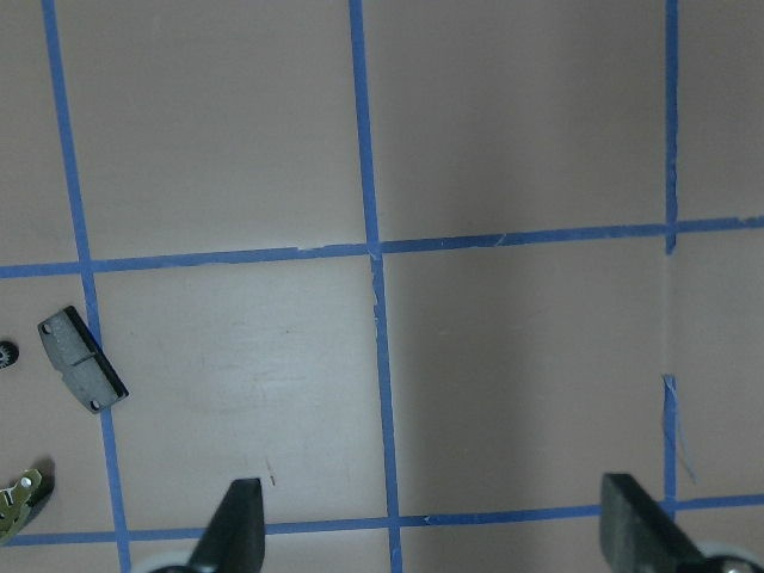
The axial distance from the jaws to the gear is 29.6 centimetres.
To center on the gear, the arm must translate left.
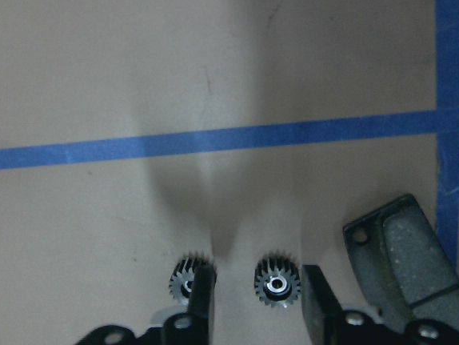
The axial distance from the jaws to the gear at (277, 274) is 1.5 centimetres.
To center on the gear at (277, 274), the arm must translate right.
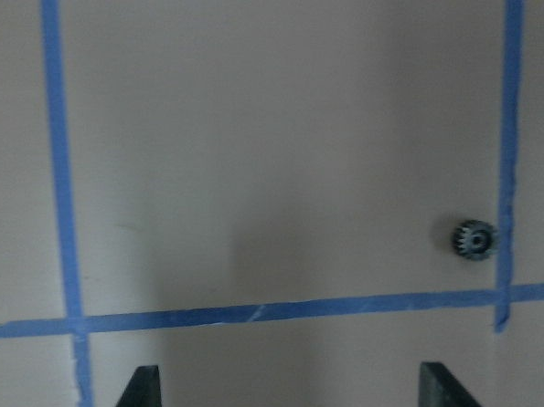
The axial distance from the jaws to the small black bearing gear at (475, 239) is 7.9 centimetres.
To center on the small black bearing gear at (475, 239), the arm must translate right.
